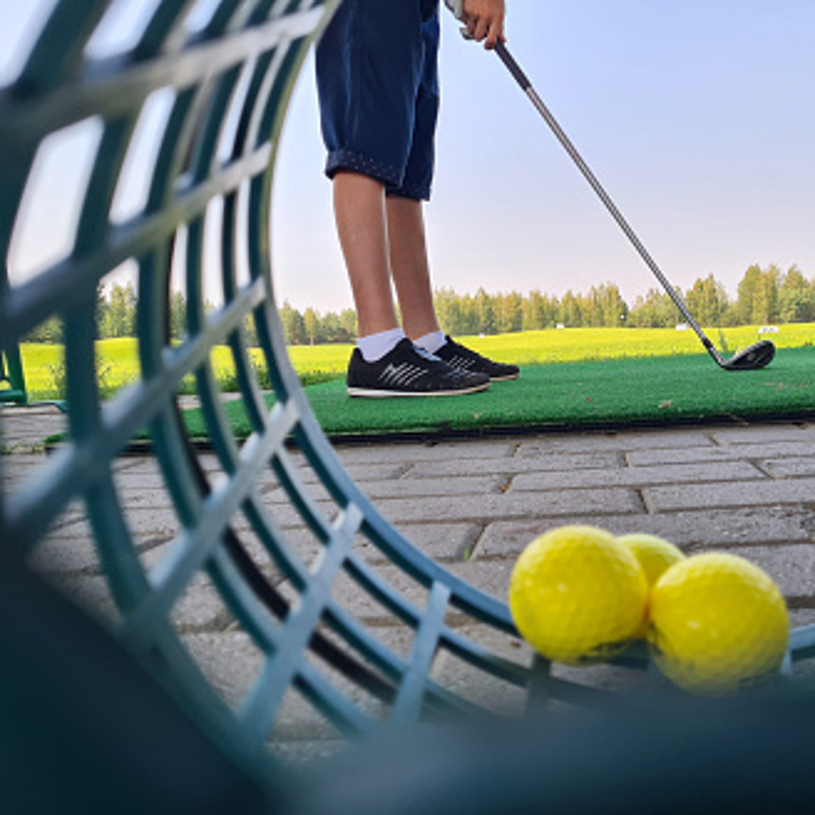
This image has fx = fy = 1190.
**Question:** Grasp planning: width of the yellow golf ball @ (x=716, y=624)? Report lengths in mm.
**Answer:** About 50mm.

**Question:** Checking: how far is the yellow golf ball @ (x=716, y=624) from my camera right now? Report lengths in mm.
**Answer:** About 419mm.

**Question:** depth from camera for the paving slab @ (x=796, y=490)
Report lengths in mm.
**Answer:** About 691mm.

